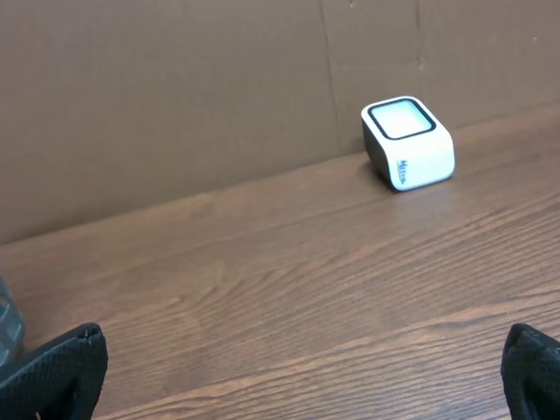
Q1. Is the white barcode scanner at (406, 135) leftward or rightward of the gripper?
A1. right

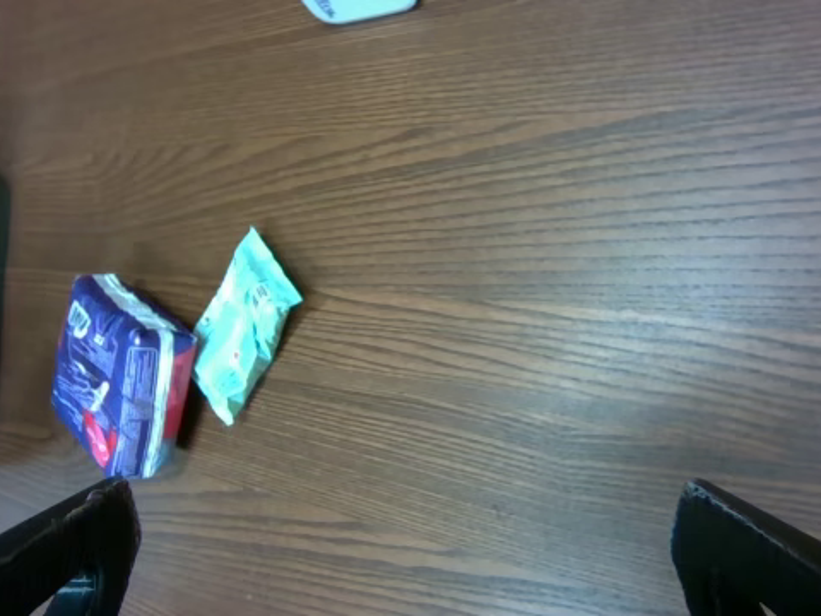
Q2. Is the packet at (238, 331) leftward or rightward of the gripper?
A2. left

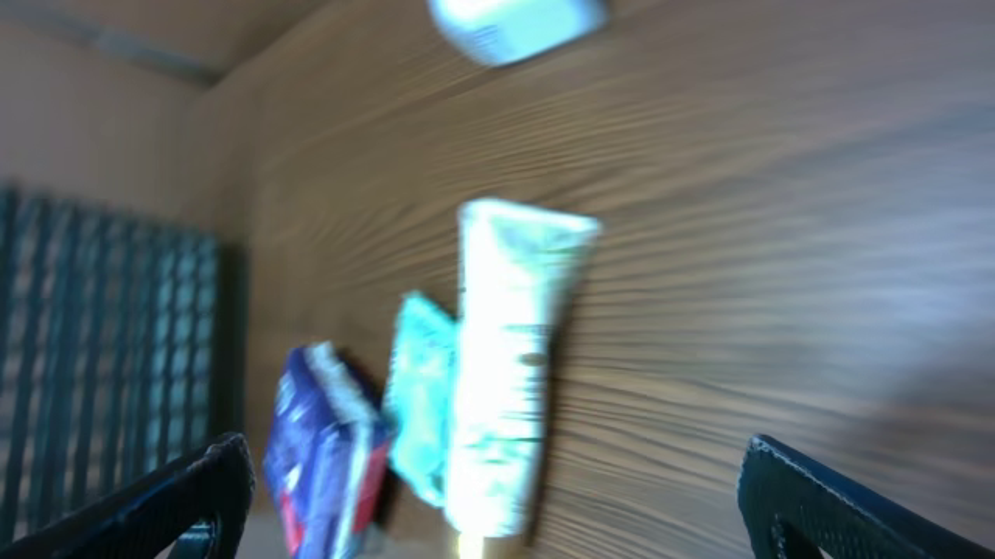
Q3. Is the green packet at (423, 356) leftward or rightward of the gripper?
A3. left

